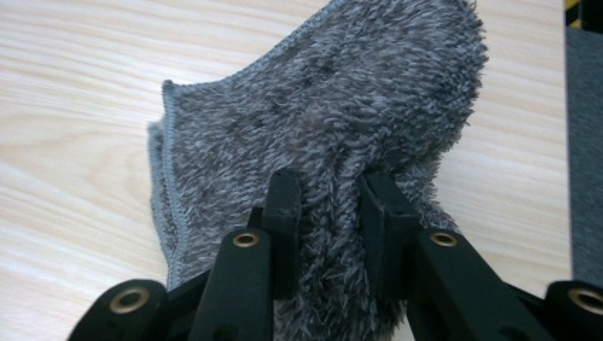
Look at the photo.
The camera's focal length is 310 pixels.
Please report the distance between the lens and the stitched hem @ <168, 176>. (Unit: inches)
Roughly 6.1 inches.
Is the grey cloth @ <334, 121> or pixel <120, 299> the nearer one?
The nearer one is pixel <120, 299>.
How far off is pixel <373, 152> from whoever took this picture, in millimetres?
The depth is 97 millimetres.
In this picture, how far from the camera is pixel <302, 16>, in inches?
Approximately 8.0 inches.
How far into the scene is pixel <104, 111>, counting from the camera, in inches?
Pixel <104, 111> sits about 7.1 inches away.
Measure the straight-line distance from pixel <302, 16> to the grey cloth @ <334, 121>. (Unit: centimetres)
Approximately 13.8 centimetres.
